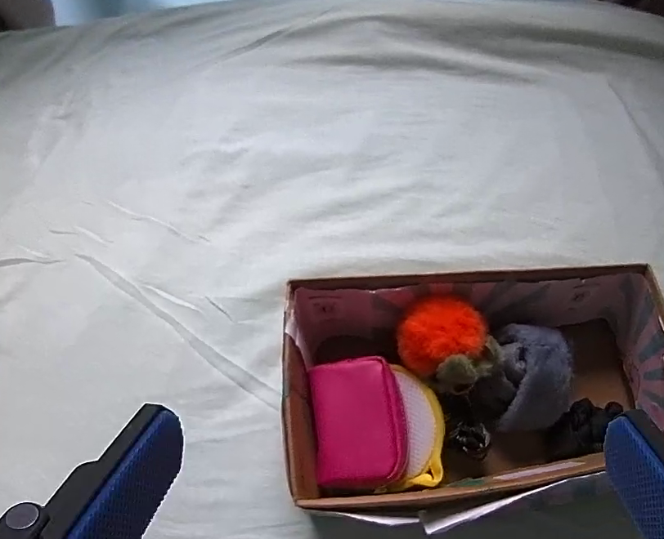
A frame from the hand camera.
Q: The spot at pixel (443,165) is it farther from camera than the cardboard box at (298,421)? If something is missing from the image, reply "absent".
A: Yes.
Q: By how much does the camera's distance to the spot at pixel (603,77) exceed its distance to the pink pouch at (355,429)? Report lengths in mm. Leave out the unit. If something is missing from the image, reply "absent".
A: 304
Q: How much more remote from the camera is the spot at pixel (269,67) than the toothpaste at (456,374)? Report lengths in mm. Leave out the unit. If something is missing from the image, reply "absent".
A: absent
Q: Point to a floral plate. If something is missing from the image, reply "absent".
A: absent
